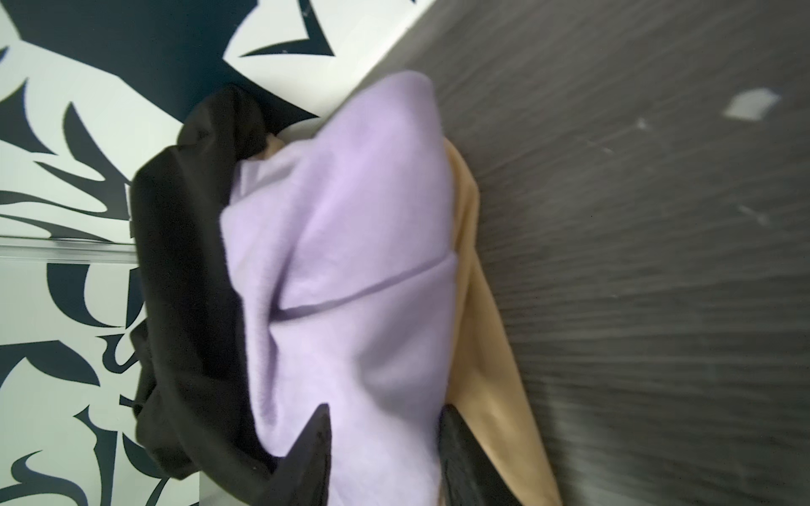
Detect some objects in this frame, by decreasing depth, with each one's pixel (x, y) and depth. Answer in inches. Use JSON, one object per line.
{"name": "tan cloth", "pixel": [274, 144], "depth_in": 10.2}
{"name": "black cloth", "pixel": [191, 410], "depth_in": 6.6}
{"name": "tan cloth", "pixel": [485, 386], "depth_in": 4.2}

